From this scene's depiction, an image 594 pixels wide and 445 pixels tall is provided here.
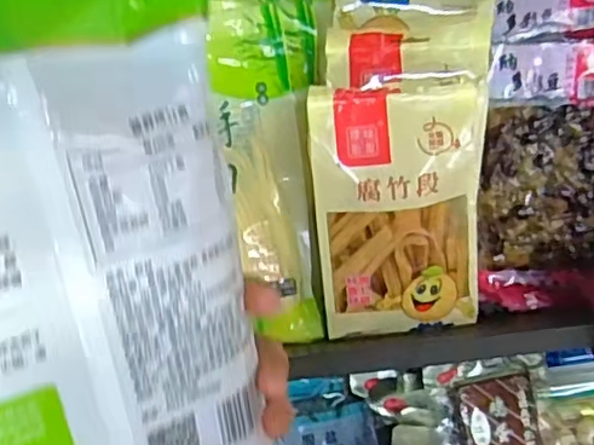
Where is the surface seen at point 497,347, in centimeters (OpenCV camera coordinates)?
(14.5, 9.1, 50.0)

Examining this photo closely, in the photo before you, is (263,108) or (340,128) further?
(263,108)

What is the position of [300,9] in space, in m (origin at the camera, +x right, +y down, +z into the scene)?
(0.002, -0.165, 0.552)

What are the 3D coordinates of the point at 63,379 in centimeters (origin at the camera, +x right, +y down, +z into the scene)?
(-7.3, 4.9, 21.2)

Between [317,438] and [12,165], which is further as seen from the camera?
[317,438]

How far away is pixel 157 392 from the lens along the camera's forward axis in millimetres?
231

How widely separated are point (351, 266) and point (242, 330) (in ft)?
0.92

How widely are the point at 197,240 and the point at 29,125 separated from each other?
0.06m

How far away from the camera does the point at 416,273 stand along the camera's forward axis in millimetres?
528

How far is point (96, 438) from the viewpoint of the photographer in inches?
8.75

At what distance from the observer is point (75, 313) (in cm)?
20.9

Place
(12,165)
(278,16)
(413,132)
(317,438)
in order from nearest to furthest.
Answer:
(12,165)
(413,132)
(278,16)
(317,438)

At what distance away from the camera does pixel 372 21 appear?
522mm

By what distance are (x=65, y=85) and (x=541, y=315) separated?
1.616 ft

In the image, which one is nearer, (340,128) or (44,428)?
(44,428)

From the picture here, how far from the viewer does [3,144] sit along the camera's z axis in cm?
19.0

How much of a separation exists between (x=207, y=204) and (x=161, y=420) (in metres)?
0.08

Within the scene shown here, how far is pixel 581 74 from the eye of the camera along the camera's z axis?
55.4 centimetres

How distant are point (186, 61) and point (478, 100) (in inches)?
12.63

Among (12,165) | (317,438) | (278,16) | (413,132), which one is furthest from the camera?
(317,438)

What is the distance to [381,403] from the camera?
2.266 ft

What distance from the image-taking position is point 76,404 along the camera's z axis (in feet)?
0.71
